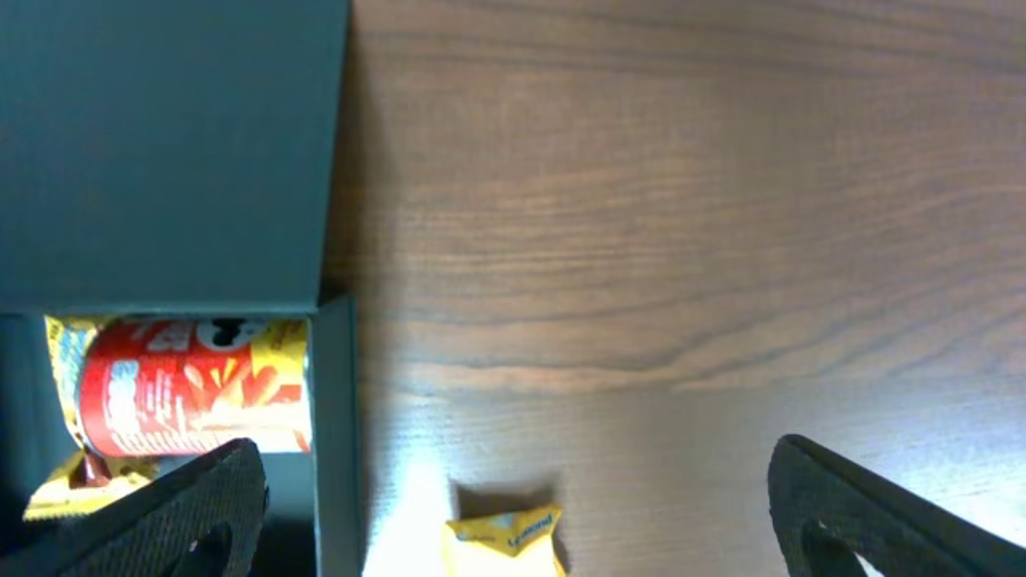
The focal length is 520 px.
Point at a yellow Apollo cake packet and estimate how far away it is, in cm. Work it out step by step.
Location: (497, 545)
Opposite edges: (442, 549), (553, 541)
Size in pixels = sqrt((553 - 442)**2 + (549 - 541)**2) = 111 px
Real size ~ 6.4 cm
Depth = focal length * real size / size in pixels = 520 * 6.4 / 111 = 30.0 cm
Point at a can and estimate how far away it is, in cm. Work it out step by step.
Location: (194, 382)
Opposite edges: (77, 388), (306, 383)
Size in pixels = sqrt((306 - 77)**2 + (388 - 383)**2) = 229 px
Real size ~ 9.8 cm
Depth = focal length * real size / size in pixels = 520 * 9.8 / 229 = 22.3 cm
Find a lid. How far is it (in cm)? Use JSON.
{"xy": [169, 101], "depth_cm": 24.6}
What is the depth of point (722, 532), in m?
0.340
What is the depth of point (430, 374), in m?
0.310
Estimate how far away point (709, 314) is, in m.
0.322
